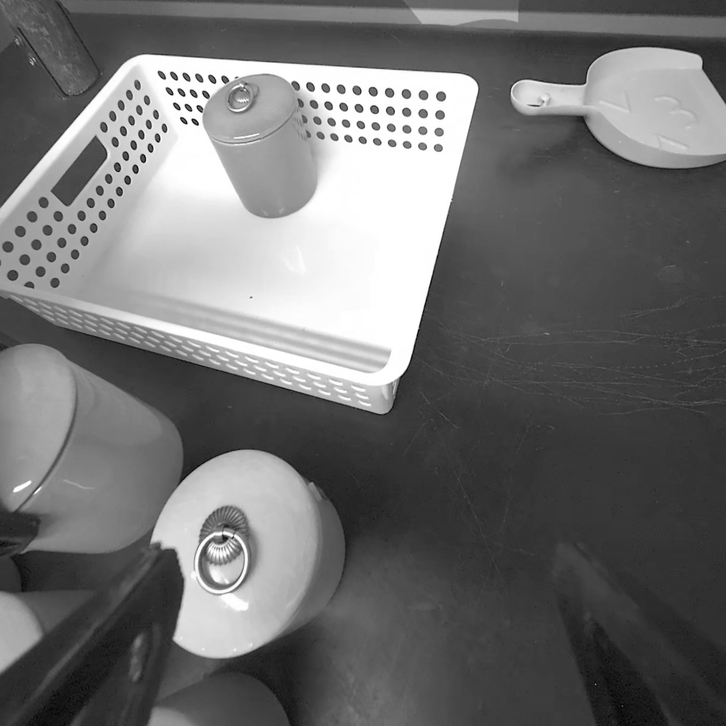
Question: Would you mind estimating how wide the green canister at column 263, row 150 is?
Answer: I'd put it at 0.075 m.

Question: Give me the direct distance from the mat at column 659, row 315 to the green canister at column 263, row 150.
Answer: approx 0.335 m

